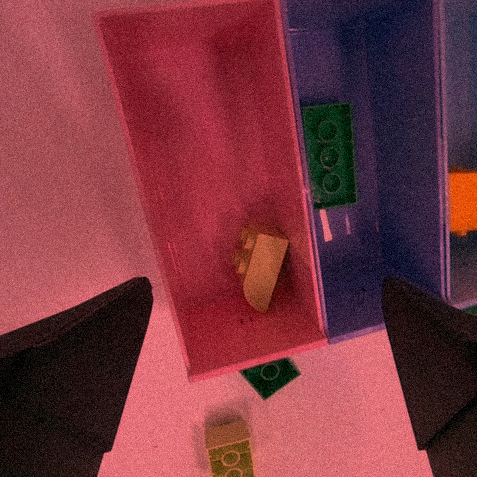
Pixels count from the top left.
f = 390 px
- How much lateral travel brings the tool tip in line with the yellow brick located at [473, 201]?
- 5.2 inches to the right
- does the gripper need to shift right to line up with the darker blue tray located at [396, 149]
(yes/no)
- Yes
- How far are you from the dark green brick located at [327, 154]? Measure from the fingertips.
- 4.9 inches
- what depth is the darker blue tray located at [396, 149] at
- 9.1 inches
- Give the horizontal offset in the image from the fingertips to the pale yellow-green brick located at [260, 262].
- 0.2 inches to the left
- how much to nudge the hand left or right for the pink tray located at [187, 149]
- 1.9 inches to the left
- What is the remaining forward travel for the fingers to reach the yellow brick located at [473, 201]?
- 3.8 inches
